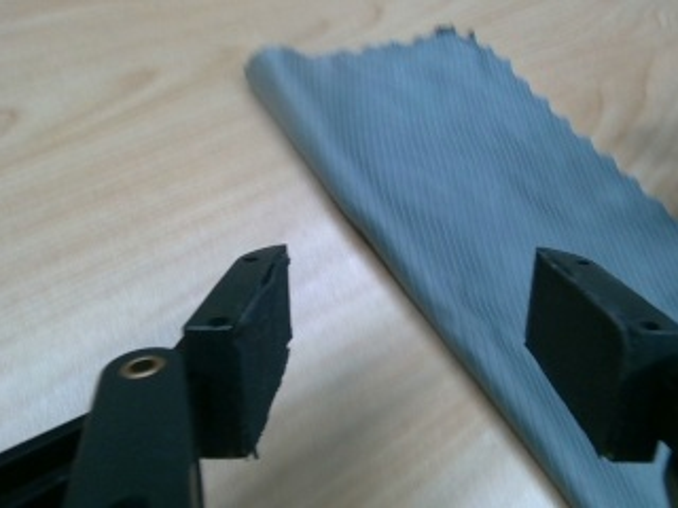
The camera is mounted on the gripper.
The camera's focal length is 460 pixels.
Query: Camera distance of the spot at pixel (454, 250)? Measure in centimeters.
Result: 16.0 centimetres
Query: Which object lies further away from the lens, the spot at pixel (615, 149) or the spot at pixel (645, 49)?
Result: the spot at pixel (645, 49)
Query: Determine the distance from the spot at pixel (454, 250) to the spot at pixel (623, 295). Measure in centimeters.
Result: 8.5 centimetres
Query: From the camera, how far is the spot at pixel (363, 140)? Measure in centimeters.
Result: 18.4 centimetres
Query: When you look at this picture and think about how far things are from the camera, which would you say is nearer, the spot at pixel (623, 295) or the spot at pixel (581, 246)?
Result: the spot at pixel (623, 295)
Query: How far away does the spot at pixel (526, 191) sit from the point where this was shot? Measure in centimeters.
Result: 17.9 centimetres
